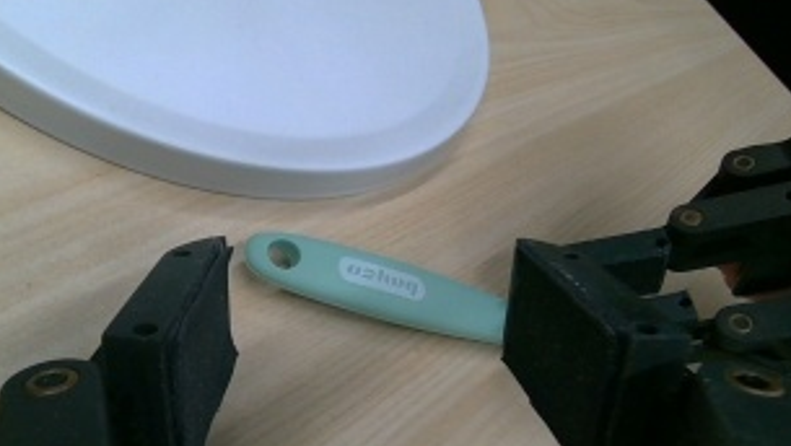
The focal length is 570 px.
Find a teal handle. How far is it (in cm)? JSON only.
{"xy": [351, 278], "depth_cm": 13.8}
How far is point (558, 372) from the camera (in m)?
0.089
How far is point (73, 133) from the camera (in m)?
0.129
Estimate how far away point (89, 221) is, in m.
0.126
